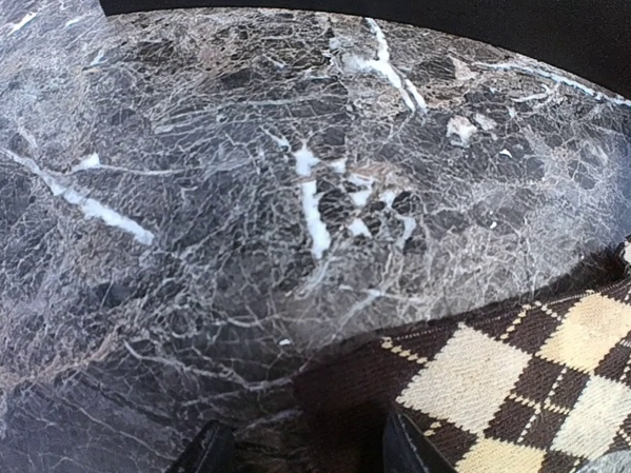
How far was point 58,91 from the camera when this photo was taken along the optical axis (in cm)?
12.0

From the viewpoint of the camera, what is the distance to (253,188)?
0.117 meters

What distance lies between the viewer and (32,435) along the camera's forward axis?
0.083 metres

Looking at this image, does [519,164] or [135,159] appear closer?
[135,159]

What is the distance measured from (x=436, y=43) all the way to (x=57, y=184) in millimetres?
174

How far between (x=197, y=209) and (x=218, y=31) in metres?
0.084

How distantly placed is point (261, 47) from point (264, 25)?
0.015 metres

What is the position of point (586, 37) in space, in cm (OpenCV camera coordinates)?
(14.5, -10.6, 13.5)

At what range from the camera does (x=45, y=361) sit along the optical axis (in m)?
0.091

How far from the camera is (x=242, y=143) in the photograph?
0.121m

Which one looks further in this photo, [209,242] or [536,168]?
[536,168]

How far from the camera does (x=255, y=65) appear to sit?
0.434 ft

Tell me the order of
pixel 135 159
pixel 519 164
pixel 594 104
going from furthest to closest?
pixel 594 104 > pixel 519 164 > pixel 135 159

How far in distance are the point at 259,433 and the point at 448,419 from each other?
2.28 inches

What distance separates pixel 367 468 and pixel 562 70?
22.1 cm

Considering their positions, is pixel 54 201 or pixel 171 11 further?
pixel 171 11

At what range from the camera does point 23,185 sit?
0.107 m

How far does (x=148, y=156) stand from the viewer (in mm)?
116

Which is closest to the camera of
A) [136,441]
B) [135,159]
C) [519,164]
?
[136,441]

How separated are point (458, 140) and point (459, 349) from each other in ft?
0.262

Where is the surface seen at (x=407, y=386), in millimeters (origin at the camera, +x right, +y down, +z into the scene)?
(28, 44, 100)

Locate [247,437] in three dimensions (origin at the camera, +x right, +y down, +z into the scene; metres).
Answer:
(-0.020, 0.060, 0.095)

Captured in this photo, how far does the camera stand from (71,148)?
113 millimetres
